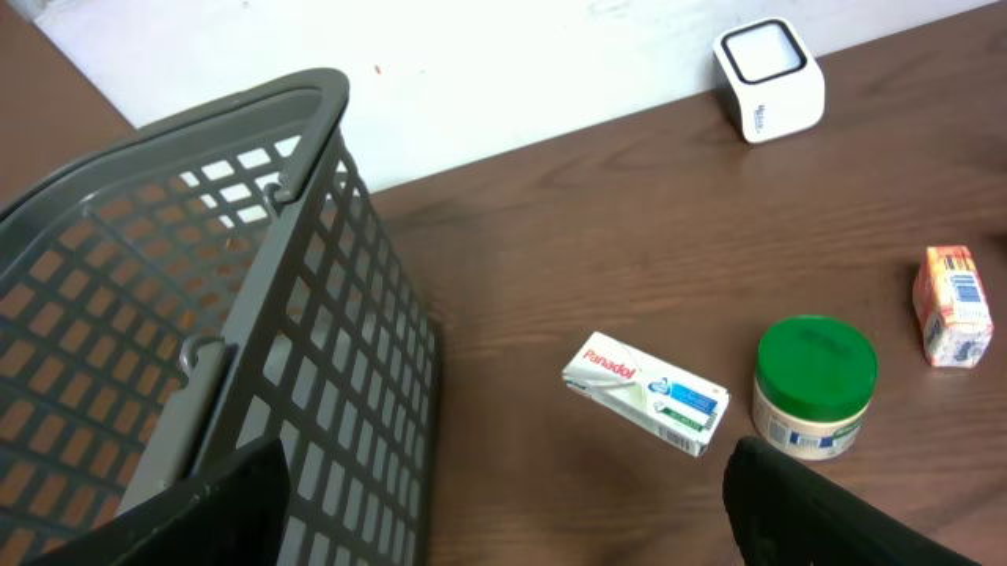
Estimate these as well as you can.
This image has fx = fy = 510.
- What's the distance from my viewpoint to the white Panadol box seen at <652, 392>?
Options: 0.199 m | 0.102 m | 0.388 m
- 0.388 m
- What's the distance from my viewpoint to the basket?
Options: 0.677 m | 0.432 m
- 0.432 m
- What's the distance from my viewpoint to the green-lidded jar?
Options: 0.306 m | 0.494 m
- 0.306 m
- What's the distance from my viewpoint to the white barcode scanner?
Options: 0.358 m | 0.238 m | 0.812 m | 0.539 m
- 0.539 m
